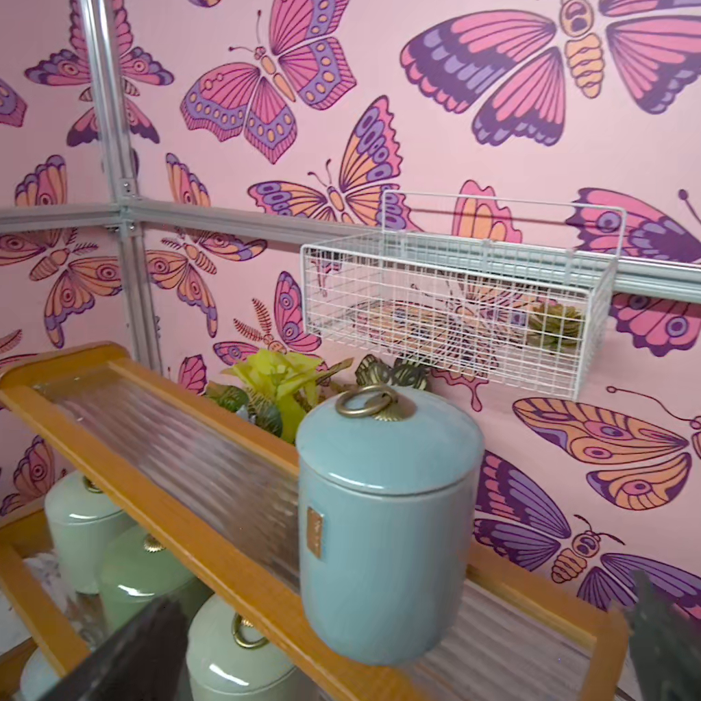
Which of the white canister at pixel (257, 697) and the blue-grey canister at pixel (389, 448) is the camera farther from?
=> The white canister.
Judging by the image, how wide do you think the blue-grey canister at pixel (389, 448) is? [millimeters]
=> Around 70 mm.
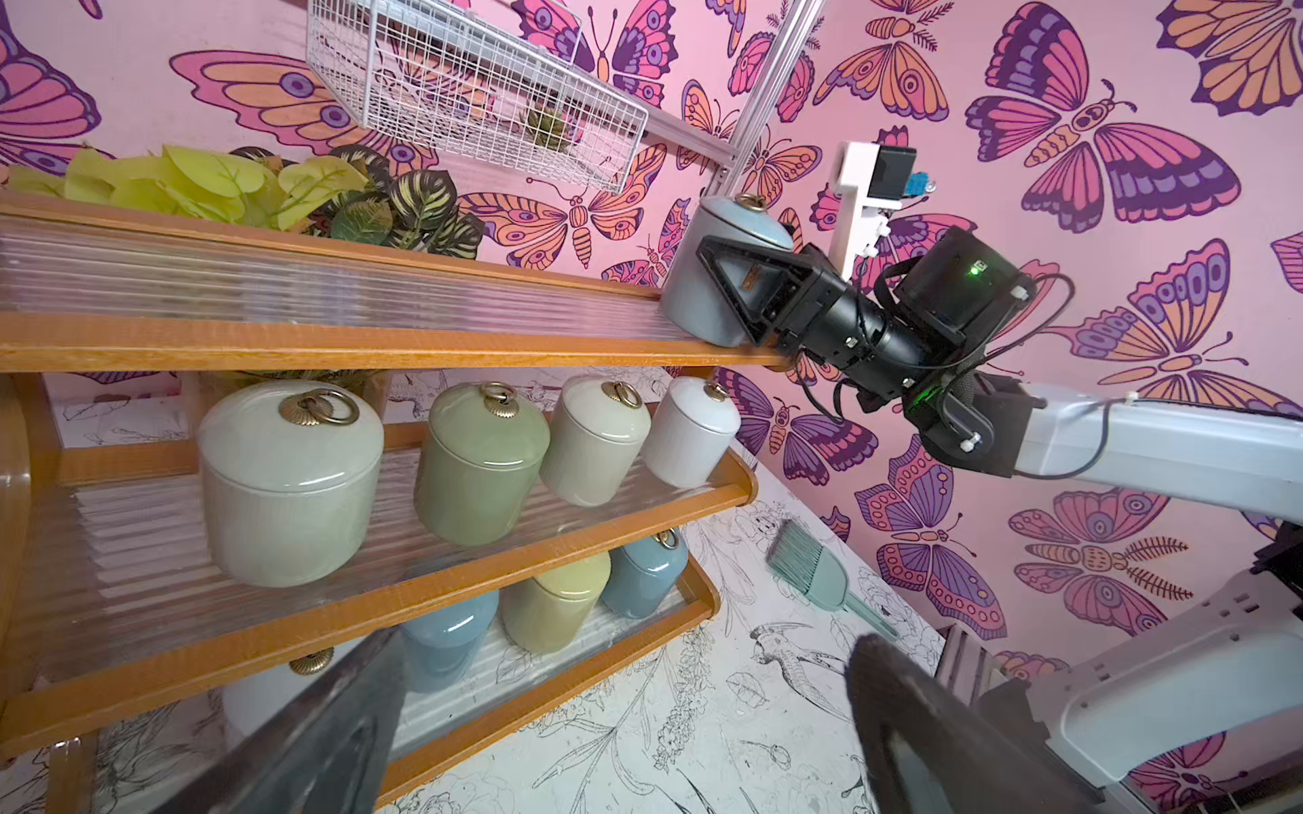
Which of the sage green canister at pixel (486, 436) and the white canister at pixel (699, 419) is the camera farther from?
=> The white canister.
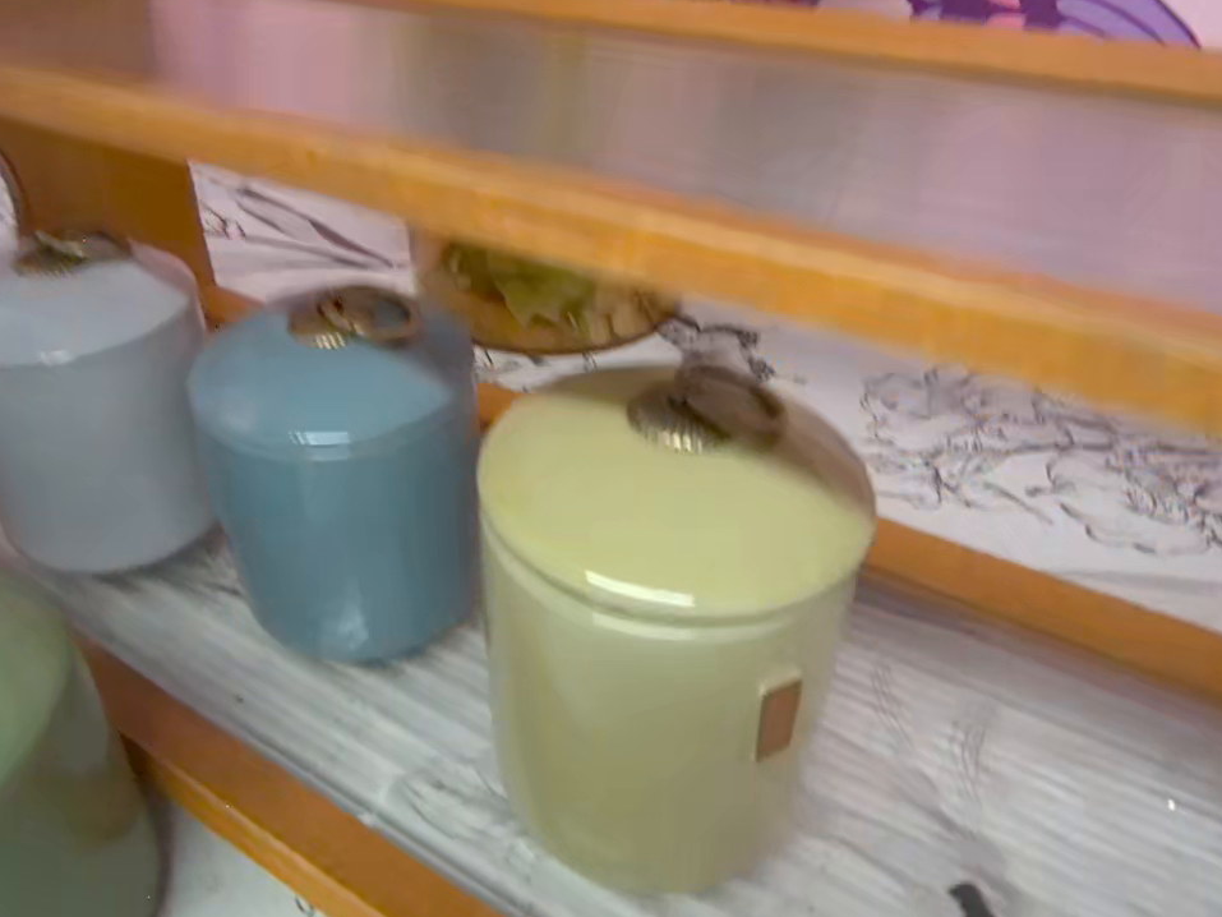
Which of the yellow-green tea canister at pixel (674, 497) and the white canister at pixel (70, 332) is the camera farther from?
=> The white canister.
